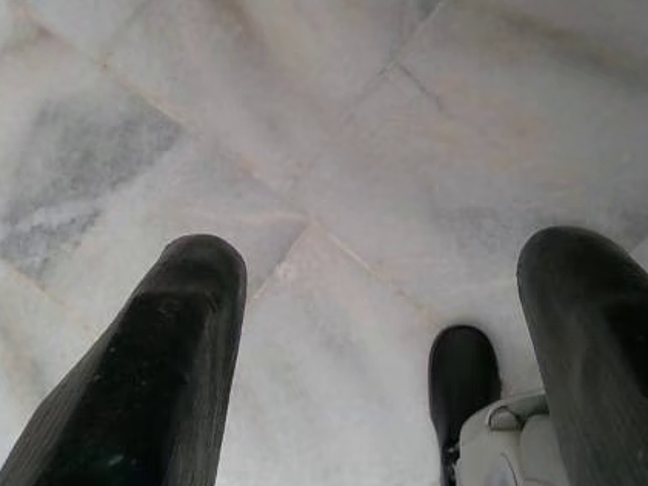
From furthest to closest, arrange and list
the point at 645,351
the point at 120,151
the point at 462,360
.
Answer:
the point at 120,151 > the point at 462,360 > the point at 645,351

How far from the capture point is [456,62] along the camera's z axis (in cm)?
65.2

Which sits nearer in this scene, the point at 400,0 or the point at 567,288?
the point at 567,288

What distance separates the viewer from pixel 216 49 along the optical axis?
2.269 ft

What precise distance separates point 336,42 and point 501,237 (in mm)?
272

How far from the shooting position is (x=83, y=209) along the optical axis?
0.707 m

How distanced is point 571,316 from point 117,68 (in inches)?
28.02

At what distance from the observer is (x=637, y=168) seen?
24.44 inches

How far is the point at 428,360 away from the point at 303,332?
132 millimetres

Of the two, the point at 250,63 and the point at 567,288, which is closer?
the point at 567,288

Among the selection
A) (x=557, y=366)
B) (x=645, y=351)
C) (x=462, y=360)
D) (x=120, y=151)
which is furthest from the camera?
(x=120, y=151)

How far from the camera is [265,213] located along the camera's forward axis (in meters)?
0.674

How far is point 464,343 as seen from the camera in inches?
24.30

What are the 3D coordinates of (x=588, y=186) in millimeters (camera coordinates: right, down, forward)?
(270, -57, 627)

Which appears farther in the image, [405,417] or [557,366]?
[405,417]

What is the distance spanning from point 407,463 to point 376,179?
293 mm

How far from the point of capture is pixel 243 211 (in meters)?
0.678

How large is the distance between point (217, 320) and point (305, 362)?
1.947 ft

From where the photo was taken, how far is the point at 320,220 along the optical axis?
664mm

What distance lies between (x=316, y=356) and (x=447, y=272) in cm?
16.1

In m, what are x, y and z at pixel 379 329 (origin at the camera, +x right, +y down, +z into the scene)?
(0.057, 0.089, 0.650)

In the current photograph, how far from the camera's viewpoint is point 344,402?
65.1 centimetres

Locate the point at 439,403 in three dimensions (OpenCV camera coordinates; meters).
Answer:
(0.111, 0.154, 0.601)
